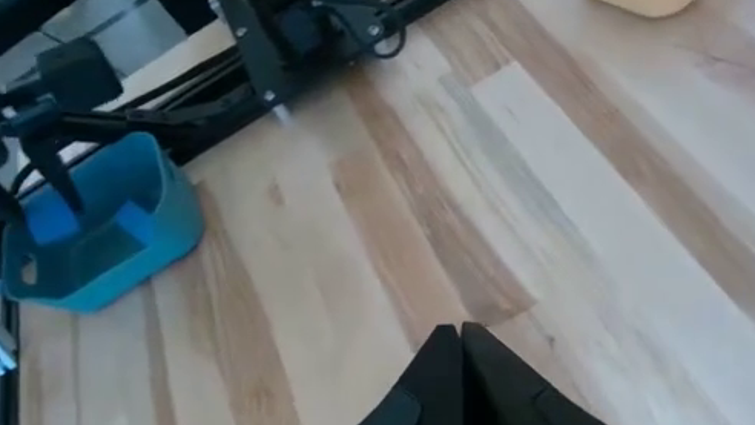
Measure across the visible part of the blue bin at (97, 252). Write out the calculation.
Actual size ~ 16.1 cm
Edges: (5, 291), (183, 176)
Size in pixels = sqrt((183 - 5)**2 + (291 - 176)**2) = 212 px
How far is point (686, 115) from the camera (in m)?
0.33
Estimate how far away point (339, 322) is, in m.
0.35
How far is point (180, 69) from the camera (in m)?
0.53
